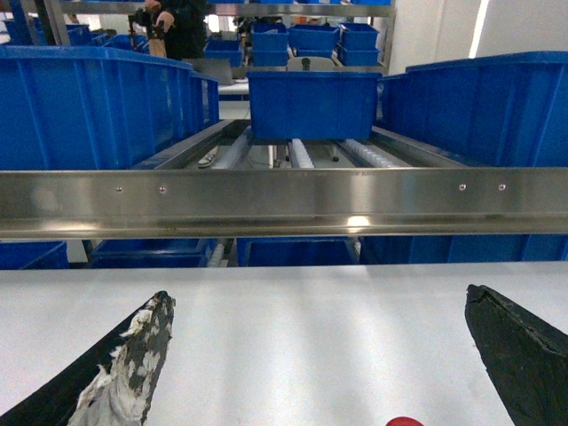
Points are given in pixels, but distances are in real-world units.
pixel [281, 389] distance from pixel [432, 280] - 30.9 centimetres.
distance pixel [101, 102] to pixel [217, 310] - 31.7 centimetres.
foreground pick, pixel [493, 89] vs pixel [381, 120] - Pixel [493, 89].
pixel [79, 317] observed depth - 49.7 centimetres.
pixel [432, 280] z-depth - 57.2 centimetres.
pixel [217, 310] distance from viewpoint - 50.7 centimetres.
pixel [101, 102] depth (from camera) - 46.4 centimetres.
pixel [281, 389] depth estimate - 39.4 centimetres.
